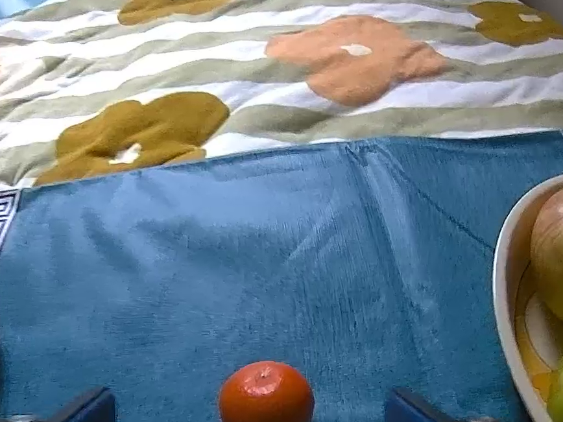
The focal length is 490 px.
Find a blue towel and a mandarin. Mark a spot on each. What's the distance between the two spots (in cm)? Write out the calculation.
Blue towel: pixel (240, 269), depth: about 25.1 cm
Mandarin: pixel (266, 404), depth: about 17.8 cm
Gap across the image: about 5.3 cm
Depth gap = 25.1 - 17.8 = 7.3 cm
Total distance = sqrt(gap across the image^2 + depth gap^2) = sqrt(5.3^2 + 7.3^2) = 9.0 cm
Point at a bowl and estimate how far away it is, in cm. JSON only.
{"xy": [510, 295], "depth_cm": 19.4}
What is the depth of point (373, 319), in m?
0.225
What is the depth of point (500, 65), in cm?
68.0
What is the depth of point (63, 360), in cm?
23.0
